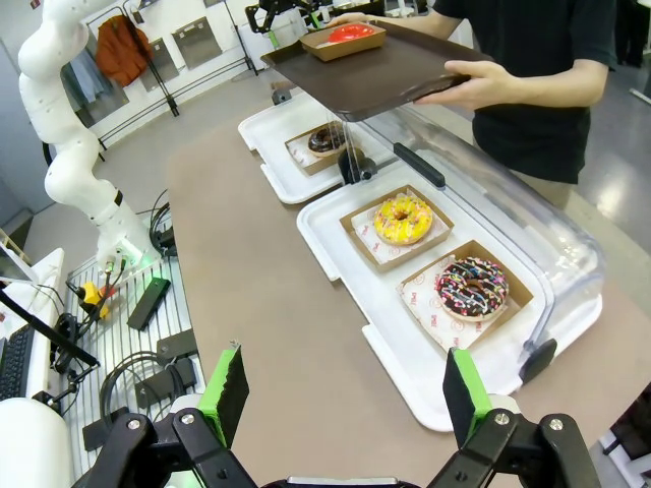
Q1. Judging from the image, how far is the spot at (x=396, y=340) from the table seen at (x=255, y=306)?
A1. 9.3 in

Q2. Judging from the image, how far is the spot at (x=575, y=228) from the spot at (x=504, y=21)?
A2. 18.3 in

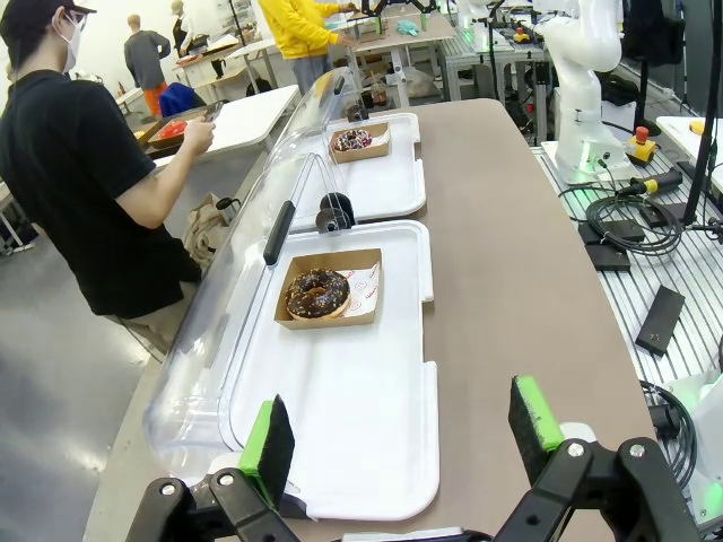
Q3. Judging from the image, how far is the chocolate donut seen at (x=319, y=291) from the person seen at (x=79, y=191)?
A3. 18.1 in

Q4. Judging from the image, how far is the spot at (x=612, y=513) from the spot at (x=374, y=75)?
A4. 153.0 in

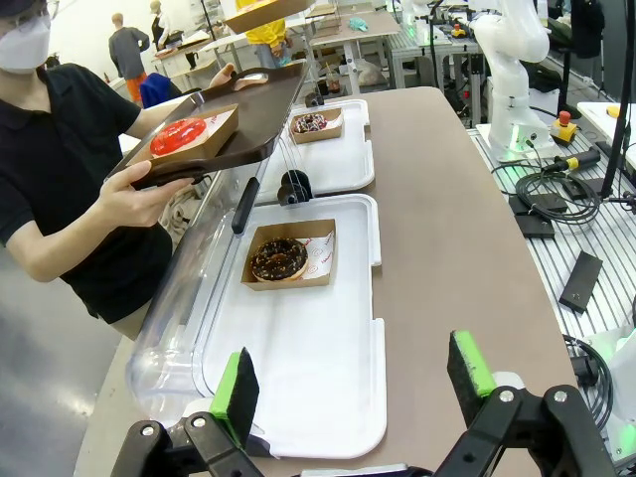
Q5. Judging from the image, how far is the spot at (x=108, y=108) from the white serving tray seen at (x=318, y=397)?
A5. 28.7 in

Q6. Judging from the image, how far is the spot at (x=556, y=331) from the spot at (x=373, y=17)?
A6. 100.4 in

